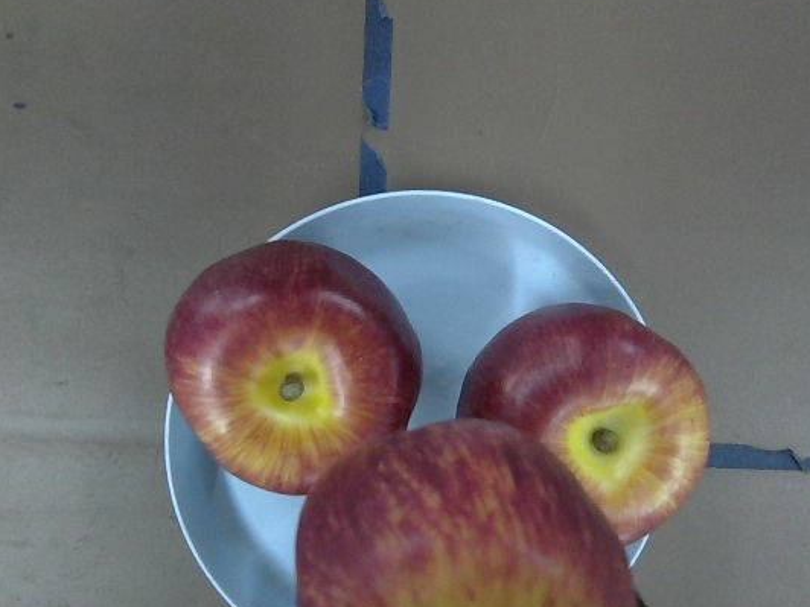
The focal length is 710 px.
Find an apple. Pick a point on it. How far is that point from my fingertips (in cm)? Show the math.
Where the fingertips would meet: at (466, 601), depth: about 16.0 cm
Apple: at (463, 577), depth: about 11.0 cm
Forward = object depth - fingertip depth = 11.0 - 16.0 = -5.0 cm
Right of the fingertips: about -0.4 cm
Down from the fingertips: about -2.2 cm
Total distance = sqrt(forward^2 + right^2 + down^2) = sqrt((-5.0)^2 + (-0.4)^2 + (-2.2)^2) = 5.5 cm
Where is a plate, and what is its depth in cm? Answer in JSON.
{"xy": [469, 262], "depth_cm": 26.1}
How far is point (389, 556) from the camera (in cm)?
11.3
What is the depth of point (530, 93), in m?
0.26
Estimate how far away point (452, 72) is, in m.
0.26
